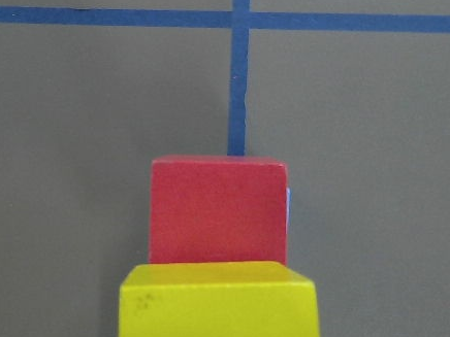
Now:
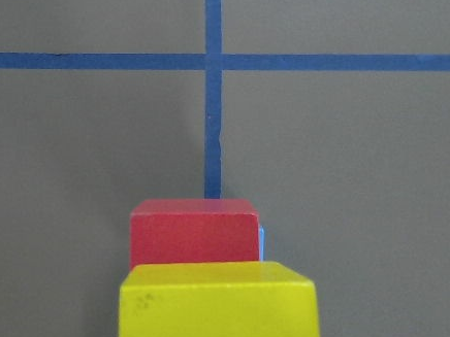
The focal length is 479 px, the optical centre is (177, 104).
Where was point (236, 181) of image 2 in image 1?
[261, 144]
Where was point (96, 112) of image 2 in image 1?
[118, 70]
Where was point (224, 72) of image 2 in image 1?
[251, 31]
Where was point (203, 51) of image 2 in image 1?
[230, 8]
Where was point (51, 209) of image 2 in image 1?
[70, 167]
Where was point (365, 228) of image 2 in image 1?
[396, 196]
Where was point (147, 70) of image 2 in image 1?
[171, 27]
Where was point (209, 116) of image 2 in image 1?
[234, 77]
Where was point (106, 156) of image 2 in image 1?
[127, 114]
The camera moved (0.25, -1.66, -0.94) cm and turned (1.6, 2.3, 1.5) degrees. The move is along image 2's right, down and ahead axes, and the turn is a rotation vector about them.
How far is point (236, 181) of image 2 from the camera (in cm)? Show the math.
In image 1: (261, 144)
Lens distortion: small
Without the rotation = (261, 144) rotated by (-1.6, -2.3, -1.5) degrees = (243, 155)
Disparity in y = 155 - 181 = -26 px
Pixels from centre = 155 - 104 = 51 px
Depth = (focal length * move down - pixels from centre * move ahead) / disparity = (479 * (-1.66) - 51 * (-0.94)) / (-26) = (-795.14 - (-47.94)) / (-26) = -747.2 / (-26) = 28.7 cm
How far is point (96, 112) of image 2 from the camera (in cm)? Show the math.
In image 1: (118, 70)
Lens distortion: small
Without the rotation = (118, 70) rotated by (-1.6, -2.3, -1.5) degrees = (98, 85)
Disparity in y = 85 - 112 = -27 px
Pixels from centre = 85 - 104 = -19 px
Depth = (focal length * move down - pixels from centre * move ahead) / disparity = (479 * (-1.66) - (-19) * (-0.94)) / (-27) = (-795.14 - 17.86) / (-27) = -813 / (-27) = 30.1 cm
